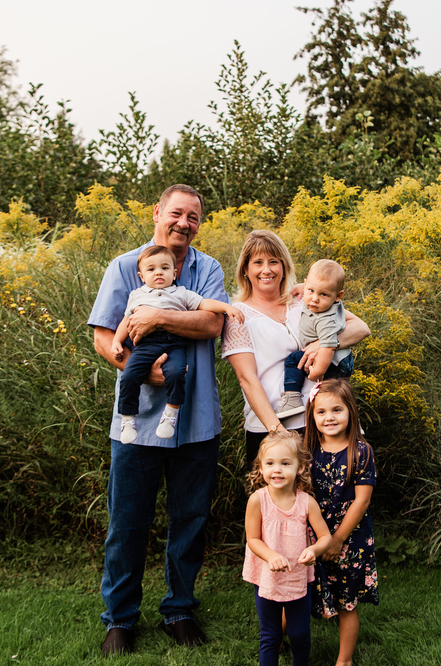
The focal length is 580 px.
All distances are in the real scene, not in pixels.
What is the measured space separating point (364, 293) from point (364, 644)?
285 cm

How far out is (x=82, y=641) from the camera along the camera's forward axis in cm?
274

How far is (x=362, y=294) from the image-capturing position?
14.6ft

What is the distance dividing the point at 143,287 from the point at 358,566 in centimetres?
151

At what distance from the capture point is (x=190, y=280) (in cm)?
281

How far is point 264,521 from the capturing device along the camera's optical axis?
7.39 ft

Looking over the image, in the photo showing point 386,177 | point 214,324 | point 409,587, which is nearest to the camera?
point 214,324

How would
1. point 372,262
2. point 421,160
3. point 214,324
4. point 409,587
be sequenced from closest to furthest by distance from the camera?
point 214,324 < point 409,587 < point 372,262 < point 421,160

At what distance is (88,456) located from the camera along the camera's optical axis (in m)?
3.74

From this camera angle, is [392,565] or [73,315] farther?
[73,315]

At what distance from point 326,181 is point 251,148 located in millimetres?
2533

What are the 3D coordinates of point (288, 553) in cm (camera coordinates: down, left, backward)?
(85, -26, -222)

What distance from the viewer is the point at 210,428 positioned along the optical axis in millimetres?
2689

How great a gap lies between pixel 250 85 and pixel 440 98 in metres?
11.5

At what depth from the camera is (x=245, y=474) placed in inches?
142

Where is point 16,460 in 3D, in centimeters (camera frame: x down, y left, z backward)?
(85, 135, -387)

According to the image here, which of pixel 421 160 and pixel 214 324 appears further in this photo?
pixel 421 160

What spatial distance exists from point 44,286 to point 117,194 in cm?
313

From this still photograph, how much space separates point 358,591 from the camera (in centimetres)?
242

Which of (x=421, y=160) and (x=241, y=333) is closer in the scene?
(x=241, y=333)

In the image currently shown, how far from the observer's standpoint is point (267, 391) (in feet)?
8.57

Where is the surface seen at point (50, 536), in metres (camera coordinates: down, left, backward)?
(1.35, 1.13, -3.85)

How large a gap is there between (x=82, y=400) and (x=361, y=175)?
6.24m
